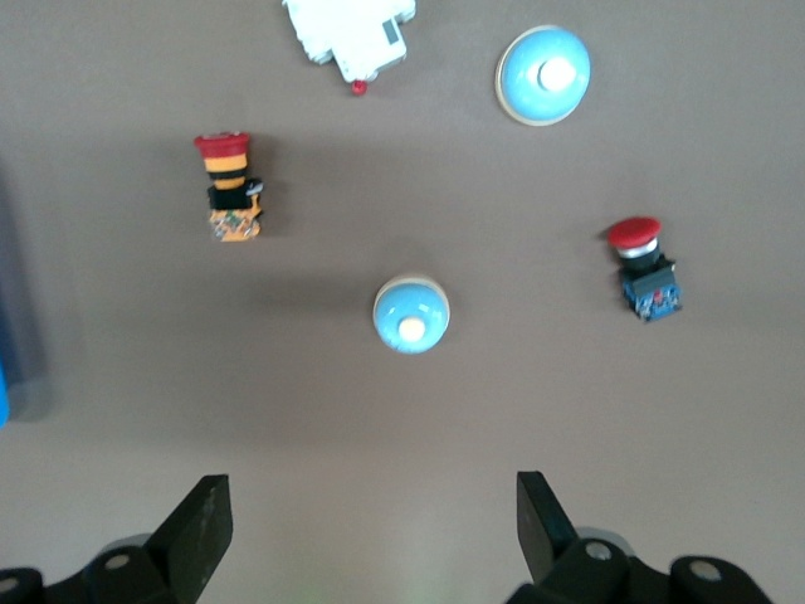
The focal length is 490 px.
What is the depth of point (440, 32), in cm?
34.0
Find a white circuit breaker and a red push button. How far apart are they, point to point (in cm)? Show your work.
White circuit breaker: at (349, 34), depth ~ 31.1 cm
Red push button: at (644, 268), depth ~ 37.4 cm
Gap across the image ~ 26.5 cm
Depth gap = 37.4 - 31.1 = 6.3 cm
Straight-line distance = sqrt(gap across the image**2 + depth gap**2) = sqrt(26.5**2 + 6.3**2) = 27.2 cm
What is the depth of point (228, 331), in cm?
42.8
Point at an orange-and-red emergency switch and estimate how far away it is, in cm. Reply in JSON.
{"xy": [227, 186], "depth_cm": 35.5}
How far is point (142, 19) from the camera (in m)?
0.340
